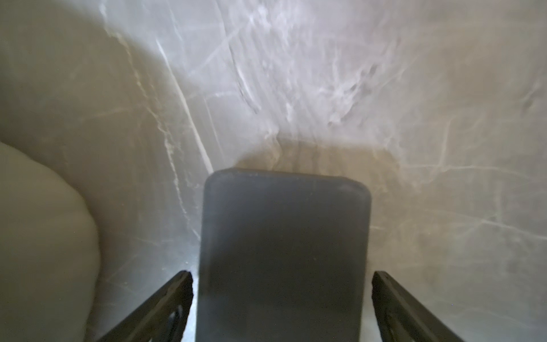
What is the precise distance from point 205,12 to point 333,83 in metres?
0.080

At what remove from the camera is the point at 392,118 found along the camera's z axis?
0.336 feet

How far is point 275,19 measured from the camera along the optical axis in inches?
4.15

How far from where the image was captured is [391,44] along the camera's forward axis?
10.4cm

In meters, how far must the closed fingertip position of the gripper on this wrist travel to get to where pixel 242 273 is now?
0.022

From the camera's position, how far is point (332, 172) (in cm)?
10.4

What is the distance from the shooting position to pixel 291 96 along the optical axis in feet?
0.345

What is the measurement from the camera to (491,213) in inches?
3.99

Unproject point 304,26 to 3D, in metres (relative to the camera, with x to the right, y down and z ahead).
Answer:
(0.014, -0.074, 0.105)

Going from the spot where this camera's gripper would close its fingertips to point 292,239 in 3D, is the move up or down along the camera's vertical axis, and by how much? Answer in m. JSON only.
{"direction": "up", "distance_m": 0.023}

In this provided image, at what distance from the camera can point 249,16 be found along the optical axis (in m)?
0.106

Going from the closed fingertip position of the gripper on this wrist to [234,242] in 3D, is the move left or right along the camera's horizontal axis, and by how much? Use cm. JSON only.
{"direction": "left", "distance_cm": 2.0}

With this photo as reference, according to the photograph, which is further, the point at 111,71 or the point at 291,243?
the point at 111,71

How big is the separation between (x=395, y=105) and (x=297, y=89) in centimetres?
5.3

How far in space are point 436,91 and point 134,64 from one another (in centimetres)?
16.5

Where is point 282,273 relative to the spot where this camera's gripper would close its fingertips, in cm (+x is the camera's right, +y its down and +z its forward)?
(0.1, -0.9, -1.1)

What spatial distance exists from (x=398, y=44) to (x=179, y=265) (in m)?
0.163

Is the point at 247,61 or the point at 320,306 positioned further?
the point at 247,61

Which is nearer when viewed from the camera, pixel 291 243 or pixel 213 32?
pixel 291 243

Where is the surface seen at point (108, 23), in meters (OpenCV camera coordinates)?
(-0.096, -0.077, 0.108)

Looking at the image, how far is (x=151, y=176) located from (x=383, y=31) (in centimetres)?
14.6

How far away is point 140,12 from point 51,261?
120 mm

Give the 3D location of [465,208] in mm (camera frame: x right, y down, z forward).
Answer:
(99, 18, 101)

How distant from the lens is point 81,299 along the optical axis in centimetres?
9.0

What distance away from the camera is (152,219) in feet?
0.343
